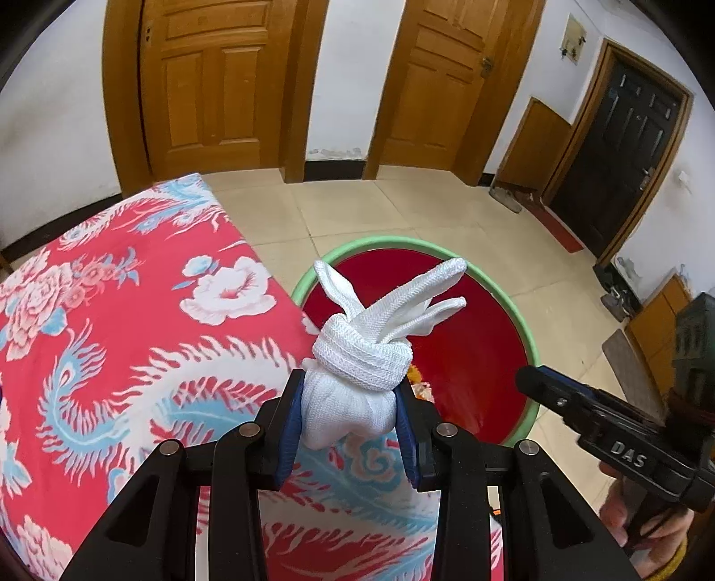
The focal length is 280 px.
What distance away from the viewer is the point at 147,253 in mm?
199

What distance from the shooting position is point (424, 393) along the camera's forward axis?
0.418 m

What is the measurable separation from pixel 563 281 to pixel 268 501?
5.917ft

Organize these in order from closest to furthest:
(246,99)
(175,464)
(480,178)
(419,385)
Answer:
(175,464) → (419,385) → (246,99) → (480,178)

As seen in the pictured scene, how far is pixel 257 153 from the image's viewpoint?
1333 millimetres

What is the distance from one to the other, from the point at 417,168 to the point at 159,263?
1957 millimetres

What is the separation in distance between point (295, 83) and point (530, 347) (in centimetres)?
132.6

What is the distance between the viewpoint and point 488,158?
1.628 meters

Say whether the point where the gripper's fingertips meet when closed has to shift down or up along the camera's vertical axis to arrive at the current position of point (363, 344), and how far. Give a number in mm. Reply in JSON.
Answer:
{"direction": "up", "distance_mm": 22}

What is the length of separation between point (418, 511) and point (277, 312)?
6.11 inches

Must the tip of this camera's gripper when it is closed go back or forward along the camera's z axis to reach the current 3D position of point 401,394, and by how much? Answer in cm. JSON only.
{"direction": "back", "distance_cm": 3.6}

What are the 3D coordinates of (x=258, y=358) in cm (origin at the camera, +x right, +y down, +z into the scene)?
(-5.8, 3.3, 16.2)

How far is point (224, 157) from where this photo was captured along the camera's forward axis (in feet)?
4.173

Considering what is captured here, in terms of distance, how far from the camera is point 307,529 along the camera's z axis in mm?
106

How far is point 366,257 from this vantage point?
28.7 centimetres

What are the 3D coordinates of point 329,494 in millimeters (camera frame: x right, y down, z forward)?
(-11, 99, 120)

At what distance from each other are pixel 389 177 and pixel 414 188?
169 mm

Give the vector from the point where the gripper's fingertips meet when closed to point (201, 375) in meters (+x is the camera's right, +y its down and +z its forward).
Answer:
(-0.091, 0.008, 0.017)

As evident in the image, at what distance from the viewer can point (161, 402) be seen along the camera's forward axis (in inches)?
5.14

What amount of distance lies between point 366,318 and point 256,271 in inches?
5.51

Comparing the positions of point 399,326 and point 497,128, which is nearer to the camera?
point 399,326

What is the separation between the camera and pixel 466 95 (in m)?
1.370

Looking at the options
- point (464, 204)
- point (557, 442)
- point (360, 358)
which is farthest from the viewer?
point (464, 204)

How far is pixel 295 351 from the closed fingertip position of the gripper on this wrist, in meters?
0.053

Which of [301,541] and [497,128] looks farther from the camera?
[497,128]

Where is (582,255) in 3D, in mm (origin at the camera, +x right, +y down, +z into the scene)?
(1903, -410, 1652)
